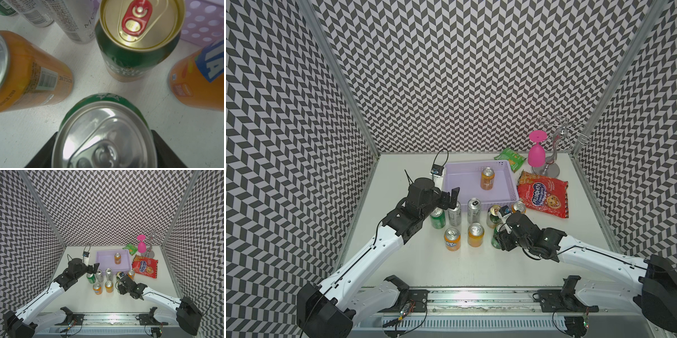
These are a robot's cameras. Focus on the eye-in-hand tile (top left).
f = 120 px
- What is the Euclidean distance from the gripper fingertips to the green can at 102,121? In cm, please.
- 3.5 cm
